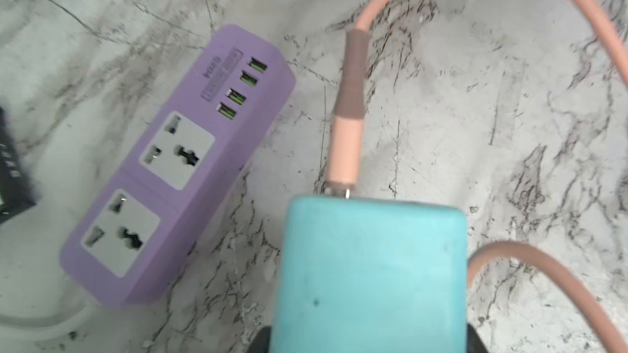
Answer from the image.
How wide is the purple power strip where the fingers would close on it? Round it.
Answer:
6 cm
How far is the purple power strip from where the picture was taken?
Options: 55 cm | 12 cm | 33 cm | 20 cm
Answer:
20 cm
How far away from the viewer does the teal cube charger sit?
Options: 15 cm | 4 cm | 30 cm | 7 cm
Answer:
7 cm
